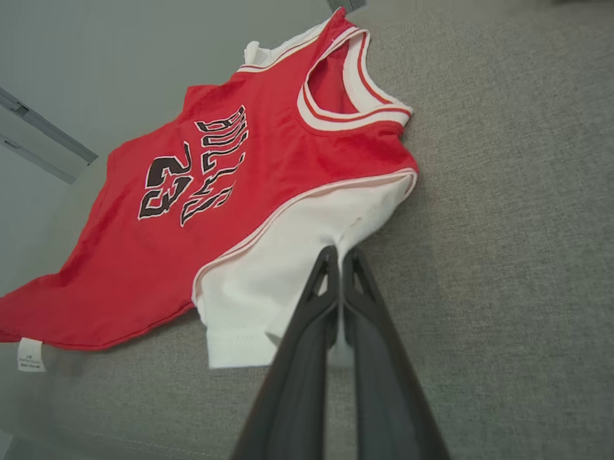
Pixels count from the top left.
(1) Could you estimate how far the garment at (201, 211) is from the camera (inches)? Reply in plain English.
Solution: 11.1 inches, roughly.
